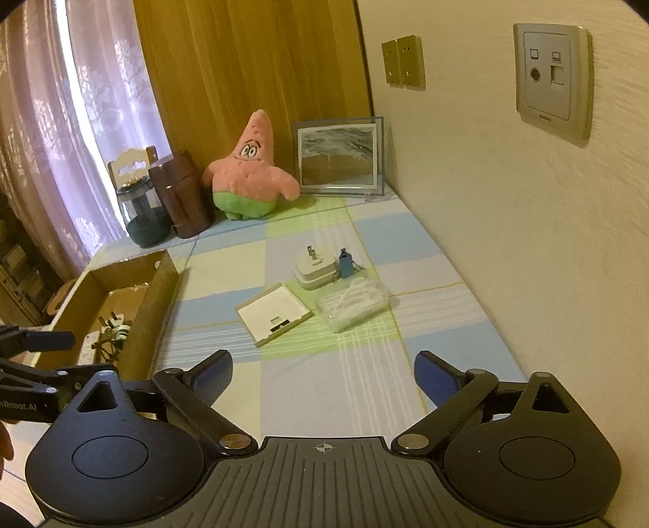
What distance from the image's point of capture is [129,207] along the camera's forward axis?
2.018 feet

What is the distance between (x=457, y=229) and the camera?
1.294ft

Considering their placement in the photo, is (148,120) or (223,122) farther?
(148,120)

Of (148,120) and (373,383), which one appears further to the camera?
(148,120)

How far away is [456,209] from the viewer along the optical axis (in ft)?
1.27

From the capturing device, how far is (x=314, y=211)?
62.9 centimetres

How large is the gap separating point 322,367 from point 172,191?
51.5cm

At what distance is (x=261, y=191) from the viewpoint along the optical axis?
0.60m

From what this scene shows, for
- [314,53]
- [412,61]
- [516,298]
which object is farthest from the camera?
[314,53]

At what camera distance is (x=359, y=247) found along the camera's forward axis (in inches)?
19.71

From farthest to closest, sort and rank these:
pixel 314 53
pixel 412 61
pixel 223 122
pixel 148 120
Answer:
pixel 148 120, pixel 223 122, pixel 314 53, pixel 412 61

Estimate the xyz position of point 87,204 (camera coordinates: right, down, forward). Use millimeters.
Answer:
(-1422, -462, 1384)

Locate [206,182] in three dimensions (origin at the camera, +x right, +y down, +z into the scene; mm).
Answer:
(-270, -229, 644)

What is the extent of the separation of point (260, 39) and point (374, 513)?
2.439 feet

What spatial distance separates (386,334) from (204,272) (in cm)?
35.2

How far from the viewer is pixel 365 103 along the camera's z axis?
625mm

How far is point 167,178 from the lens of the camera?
578 millimetres

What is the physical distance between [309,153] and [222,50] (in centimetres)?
32.7

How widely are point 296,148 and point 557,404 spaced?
688 millimetres

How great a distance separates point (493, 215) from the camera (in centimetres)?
29.4

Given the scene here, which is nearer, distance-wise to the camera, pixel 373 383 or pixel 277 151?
pixel 373 383

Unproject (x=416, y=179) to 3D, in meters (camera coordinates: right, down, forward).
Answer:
(0.168, -0.181, 0.505)

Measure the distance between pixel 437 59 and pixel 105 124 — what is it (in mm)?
1669
